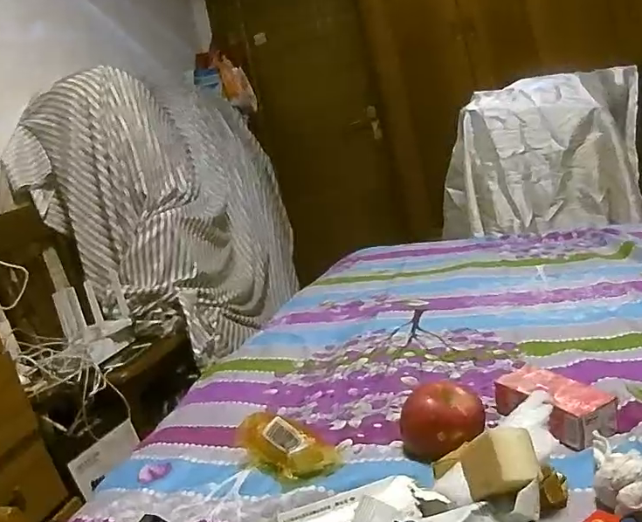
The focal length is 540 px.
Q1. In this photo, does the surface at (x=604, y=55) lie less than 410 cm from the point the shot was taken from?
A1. Yes

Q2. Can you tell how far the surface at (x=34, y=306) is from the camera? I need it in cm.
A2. 147 cm

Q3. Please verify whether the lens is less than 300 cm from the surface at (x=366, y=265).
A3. Yes

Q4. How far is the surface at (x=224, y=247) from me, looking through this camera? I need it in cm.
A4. 187 cm

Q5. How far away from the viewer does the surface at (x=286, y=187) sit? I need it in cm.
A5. 291 cm

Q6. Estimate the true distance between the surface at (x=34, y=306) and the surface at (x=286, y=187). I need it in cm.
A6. 167 cm

